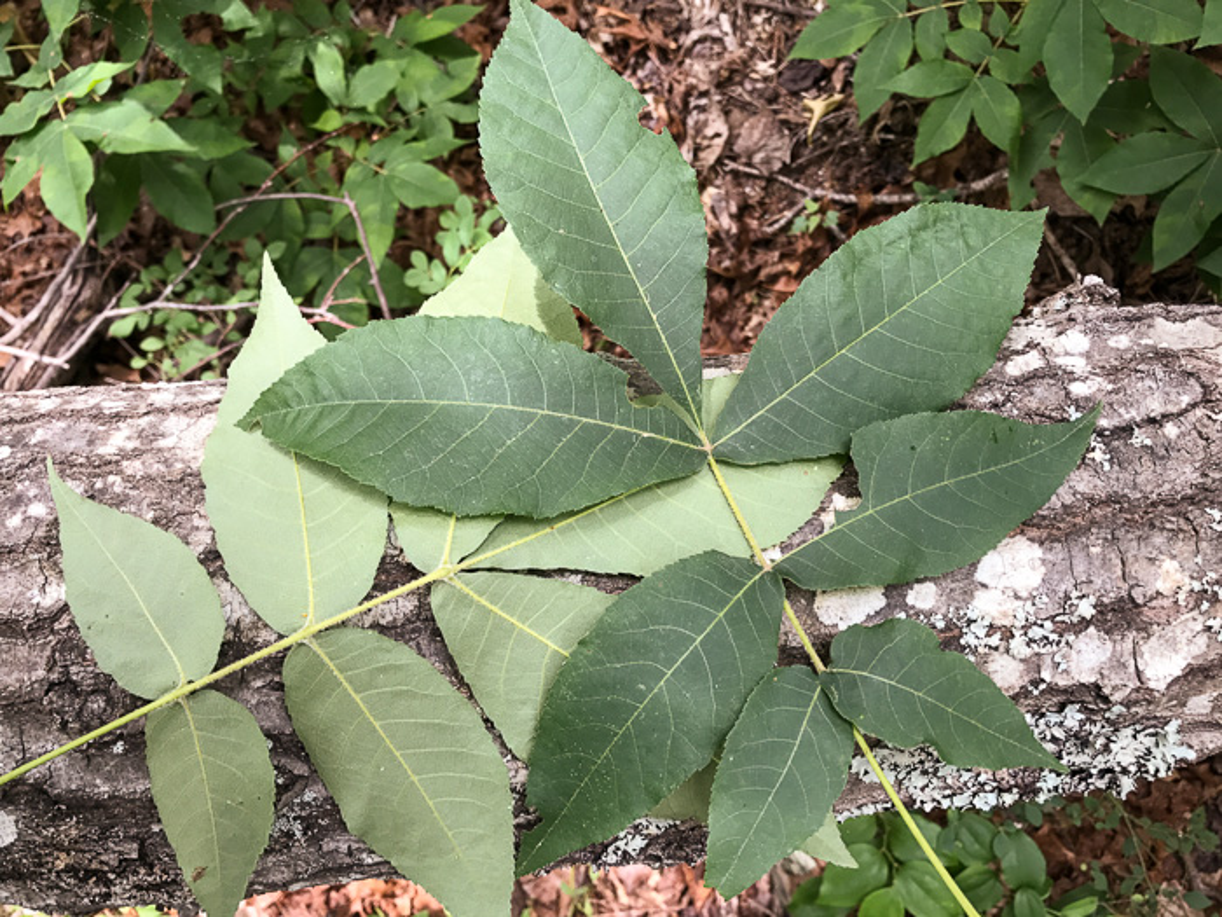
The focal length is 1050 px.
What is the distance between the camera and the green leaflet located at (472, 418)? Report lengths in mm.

301 millimetres.

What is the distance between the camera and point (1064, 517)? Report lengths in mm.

334 millimetres.

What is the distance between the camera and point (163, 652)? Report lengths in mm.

313 millimetres.

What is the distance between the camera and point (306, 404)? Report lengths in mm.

298 millimetres.

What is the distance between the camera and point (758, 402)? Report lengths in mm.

318 millimetres.

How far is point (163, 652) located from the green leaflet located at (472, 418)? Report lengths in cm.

11.8 centimetres.

